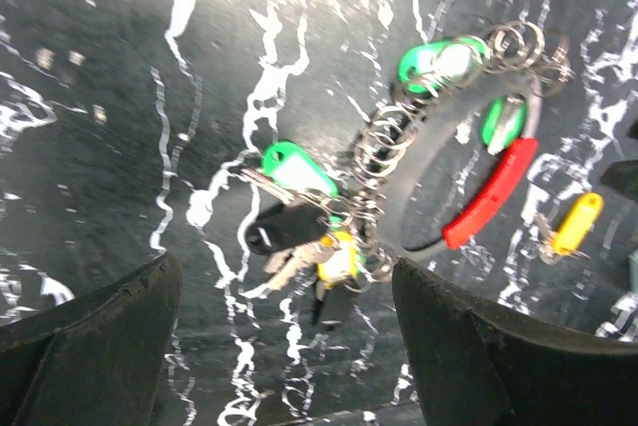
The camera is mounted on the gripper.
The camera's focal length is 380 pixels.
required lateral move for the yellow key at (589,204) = right
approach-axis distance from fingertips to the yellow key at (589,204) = 3.8in
